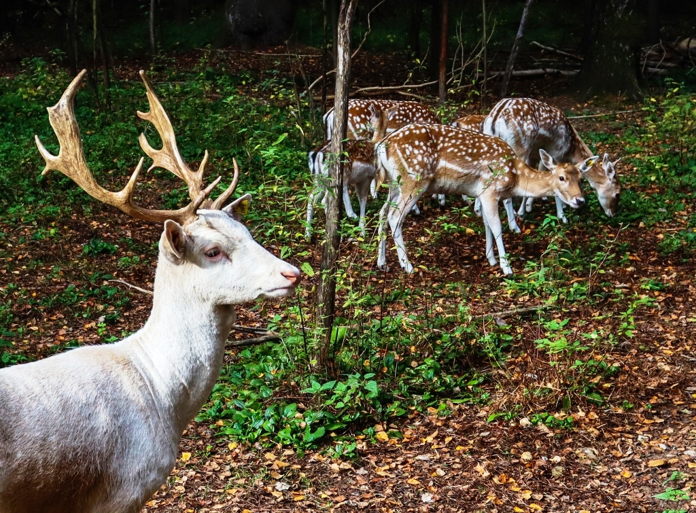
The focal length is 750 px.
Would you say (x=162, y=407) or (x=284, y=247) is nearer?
(x=162, y=407)

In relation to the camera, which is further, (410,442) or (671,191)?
(671,191)

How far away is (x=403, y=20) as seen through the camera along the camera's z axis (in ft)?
76.0

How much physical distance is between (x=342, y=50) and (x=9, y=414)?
130 inches

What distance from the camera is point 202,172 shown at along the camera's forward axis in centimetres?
388

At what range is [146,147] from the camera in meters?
4.14

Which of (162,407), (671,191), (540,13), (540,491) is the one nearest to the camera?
(162,407)

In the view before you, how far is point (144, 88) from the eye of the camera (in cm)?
1438

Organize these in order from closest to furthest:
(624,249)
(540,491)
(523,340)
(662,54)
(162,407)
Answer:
(162,407) < (540,491) < (523,340) < (624,249) < (662,54)

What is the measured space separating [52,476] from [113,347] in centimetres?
67

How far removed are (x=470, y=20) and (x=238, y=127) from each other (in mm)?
13567

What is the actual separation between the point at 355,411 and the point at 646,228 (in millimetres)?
5121

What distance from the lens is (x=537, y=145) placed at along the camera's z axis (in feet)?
34.8

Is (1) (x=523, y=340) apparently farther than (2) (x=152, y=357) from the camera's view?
Yes

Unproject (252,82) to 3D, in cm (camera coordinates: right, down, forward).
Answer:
(-211, -384, 1658)

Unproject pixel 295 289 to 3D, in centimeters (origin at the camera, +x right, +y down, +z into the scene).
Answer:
(-23, 15, 330)

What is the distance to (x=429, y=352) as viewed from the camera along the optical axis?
5.80 metres

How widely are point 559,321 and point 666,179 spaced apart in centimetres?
463

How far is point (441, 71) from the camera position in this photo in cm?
1215

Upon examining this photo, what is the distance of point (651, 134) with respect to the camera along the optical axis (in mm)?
11367

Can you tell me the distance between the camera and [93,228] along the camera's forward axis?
346 inches

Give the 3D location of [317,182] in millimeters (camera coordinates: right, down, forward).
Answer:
(-212, -518, 5250)

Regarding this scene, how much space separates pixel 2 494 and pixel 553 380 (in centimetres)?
367
